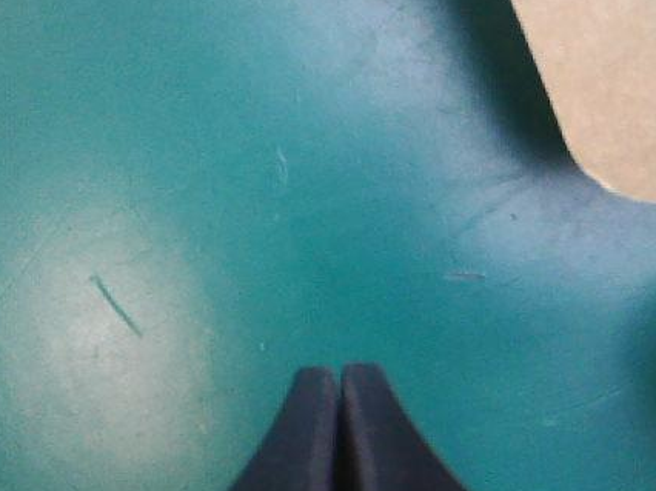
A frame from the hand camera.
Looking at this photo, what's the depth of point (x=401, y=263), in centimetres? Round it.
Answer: ~18 cm.
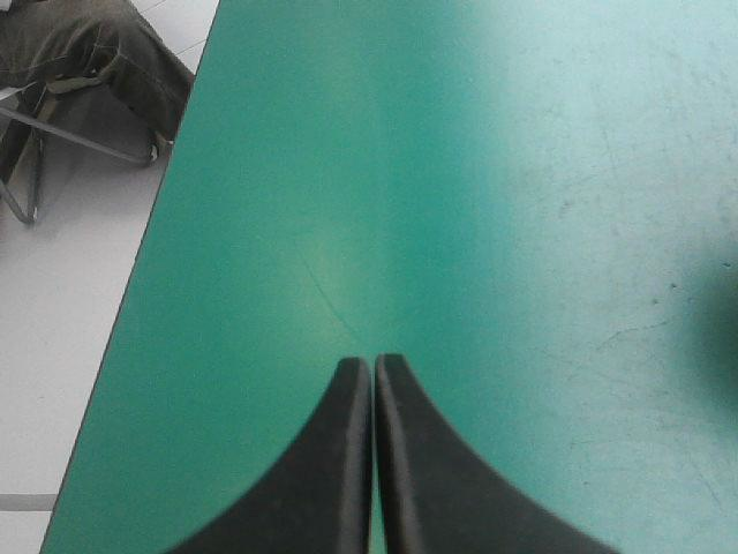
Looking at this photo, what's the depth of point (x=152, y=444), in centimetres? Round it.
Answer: ~33 cm.
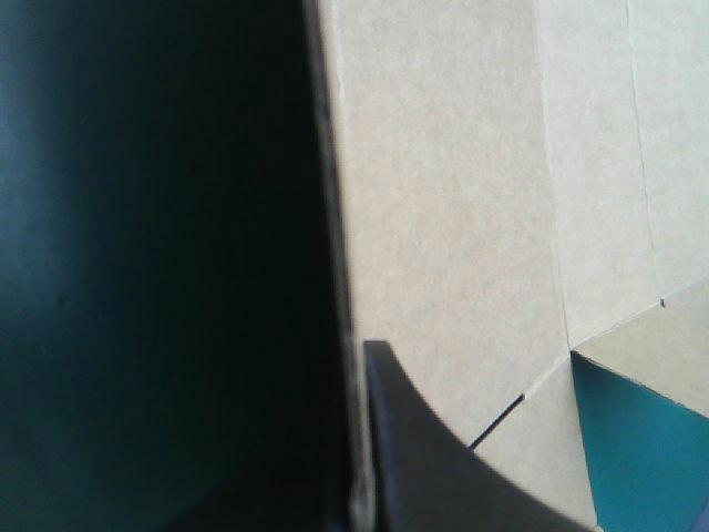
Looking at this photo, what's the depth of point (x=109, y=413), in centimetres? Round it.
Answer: ~17 cm.
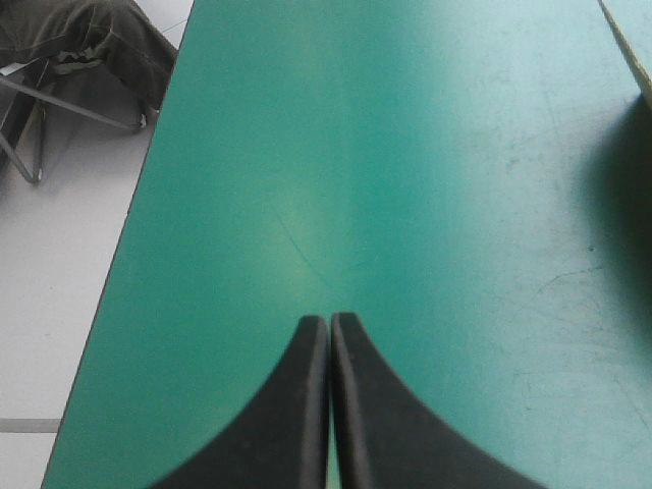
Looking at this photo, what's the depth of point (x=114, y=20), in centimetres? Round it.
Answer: ~129 cm.
